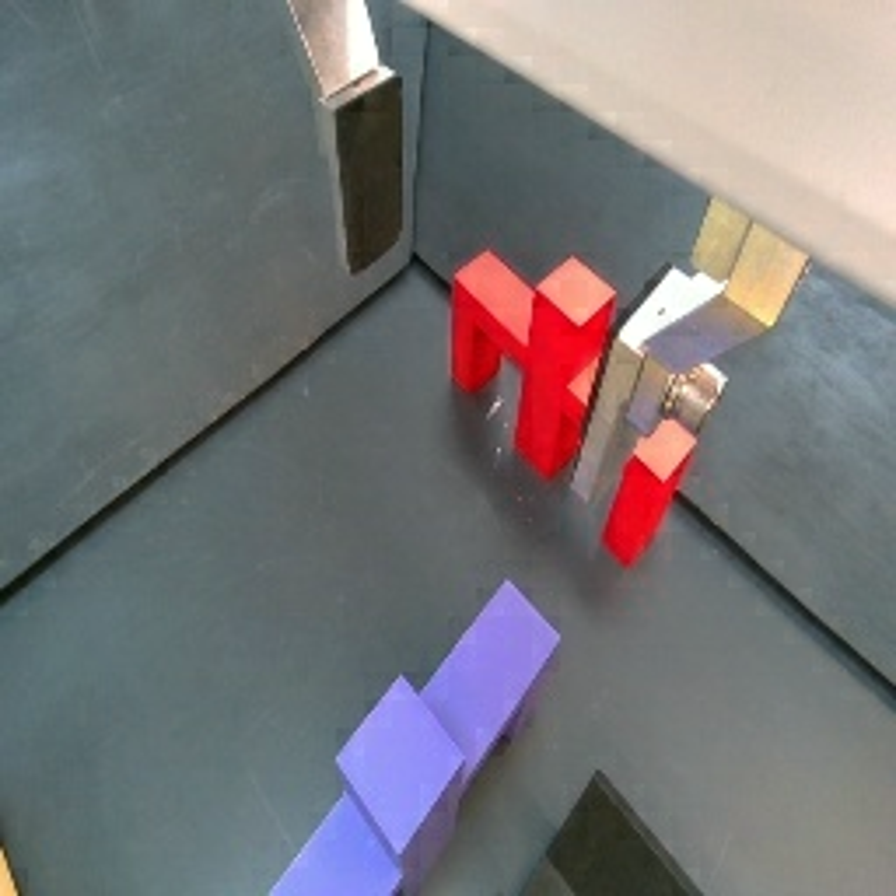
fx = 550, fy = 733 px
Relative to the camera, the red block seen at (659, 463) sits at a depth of 27.2 cm.
